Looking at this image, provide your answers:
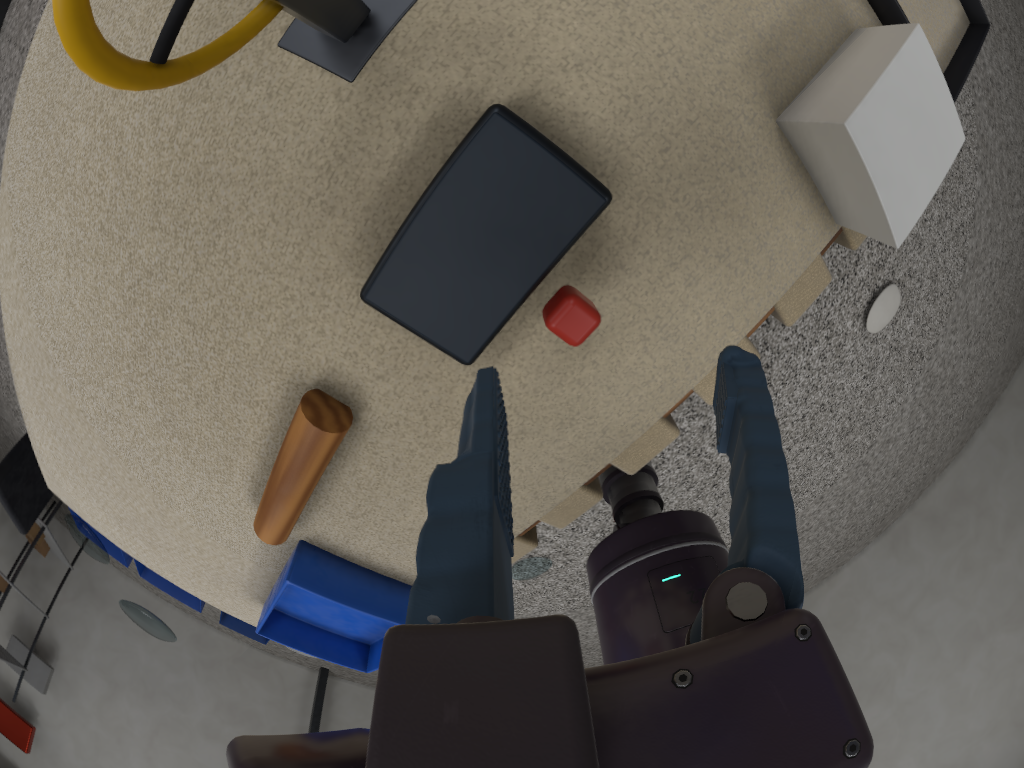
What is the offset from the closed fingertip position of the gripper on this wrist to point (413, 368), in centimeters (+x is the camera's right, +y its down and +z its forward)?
(-9.2, -2.1, 16.8)

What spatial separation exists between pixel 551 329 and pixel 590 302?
3.7cm

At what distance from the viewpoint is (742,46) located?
0.674 feet

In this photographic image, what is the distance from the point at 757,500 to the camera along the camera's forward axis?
0.095 meters

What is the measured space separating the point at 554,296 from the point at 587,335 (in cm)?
3.8

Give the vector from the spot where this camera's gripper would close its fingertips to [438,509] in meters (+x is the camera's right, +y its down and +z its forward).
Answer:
(-0.018, 0.033, -0.090)

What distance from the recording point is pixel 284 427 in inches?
15.96

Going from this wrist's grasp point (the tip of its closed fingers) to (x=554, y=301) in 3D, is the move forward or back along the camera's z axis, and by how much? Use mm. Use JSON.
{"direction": "forward", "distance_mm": 74}

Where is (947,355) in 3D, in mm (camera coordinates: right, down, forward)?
(2817, -184, 1353)

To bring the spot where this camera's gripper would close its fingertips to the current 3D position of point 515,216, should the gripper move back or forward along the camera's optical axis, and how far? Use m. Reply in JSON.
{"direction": "forward", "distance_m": 0.042}

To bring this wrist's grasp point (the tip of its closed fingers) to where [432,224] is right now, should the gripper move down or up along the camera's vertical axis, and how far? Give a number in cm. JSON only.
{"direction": "up", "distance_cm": 11.4}

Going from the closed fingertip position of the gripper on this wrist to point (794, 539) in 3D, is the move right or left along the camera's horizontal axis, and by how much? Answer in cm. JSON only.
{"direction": "right", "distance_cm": 8.1}

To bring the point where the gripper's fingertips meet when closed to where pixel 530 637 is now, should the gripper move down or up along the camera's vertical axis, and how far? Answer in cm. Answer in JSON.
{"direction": "down", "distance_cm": 3.2}

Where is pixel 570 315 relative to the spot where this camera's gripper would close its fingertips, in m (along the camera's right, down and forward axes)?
(0.046, -0.054, 0.063)

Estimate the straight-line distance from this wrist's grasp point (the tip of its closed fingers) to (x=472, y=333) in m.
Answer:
0.102

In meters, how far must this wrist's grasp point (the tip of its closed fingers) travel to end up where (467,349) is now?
0.105

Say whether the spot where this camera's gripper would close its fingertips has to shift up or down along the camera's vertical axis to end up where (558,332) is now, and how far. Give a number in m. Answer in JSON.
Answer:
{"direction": "up", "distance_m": 0.043}

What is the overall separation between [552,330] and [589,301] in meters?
0.037

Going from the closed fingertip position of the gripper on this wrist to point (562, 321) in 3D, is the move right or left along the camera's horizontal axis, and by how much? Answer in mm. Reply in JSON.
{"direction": "right", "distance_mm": 40}

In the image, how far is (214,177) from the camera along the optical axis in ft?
0.816
